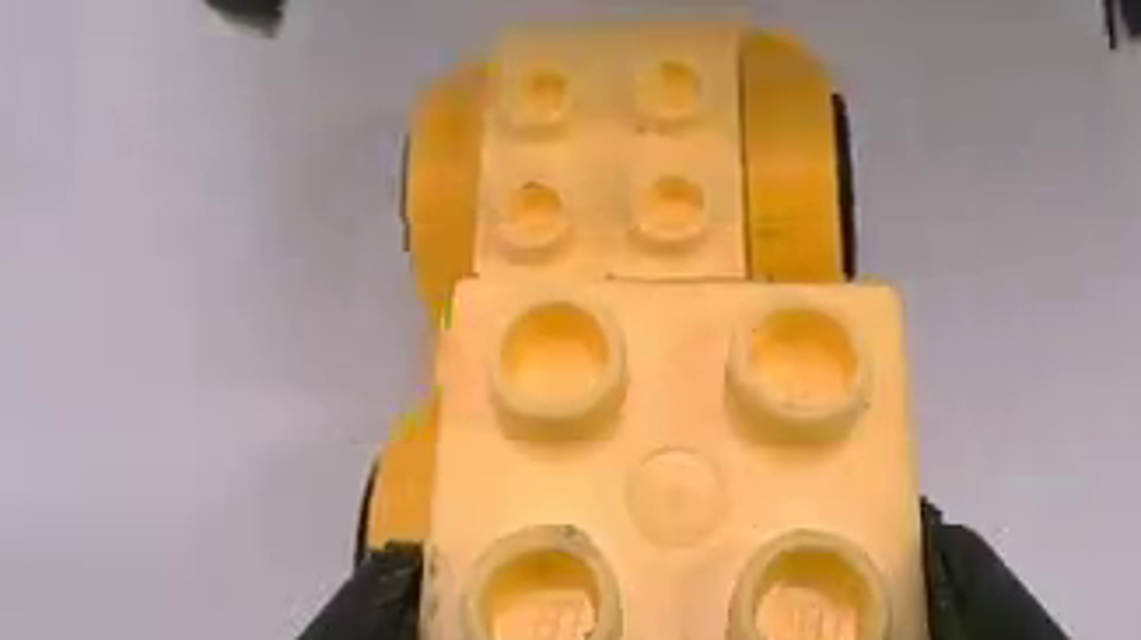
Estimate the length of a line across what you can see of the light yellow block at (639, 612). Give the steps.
Actual span ≈ 3.1 cm
Edges: (425, 612), (922, 612)
Apparent span = 922 - 425 = 497 px
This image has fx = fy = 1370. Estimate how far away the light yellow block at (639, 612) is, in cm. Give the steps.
Depth = focal length * actual span / apparent span = 1370 * 3.1 / 497 = 8.5 cm
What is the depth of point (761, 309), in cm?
9.4
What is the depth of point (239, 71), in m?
0.227
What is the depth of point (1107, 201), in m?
0.199
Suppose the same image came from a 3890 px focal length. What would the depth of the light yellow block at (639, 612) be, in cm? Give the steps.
Depth = focal length * actual span / apparent span = 3890 * 3.1 / 497 = 24.3 cm
